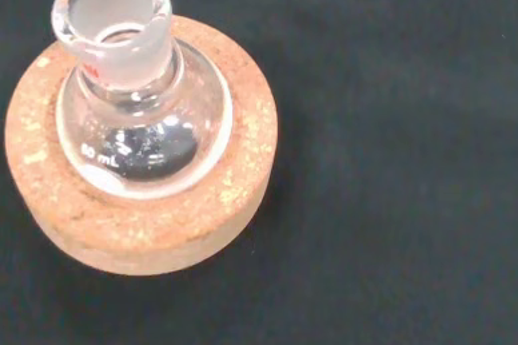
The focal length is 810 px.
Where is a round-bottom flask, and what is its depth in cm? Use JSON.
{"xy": [144, 104], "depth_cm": 26.5}
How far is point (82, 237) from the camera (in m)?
0.28
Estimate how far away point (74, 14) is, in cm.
23.8
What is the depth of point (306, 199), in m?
0.33
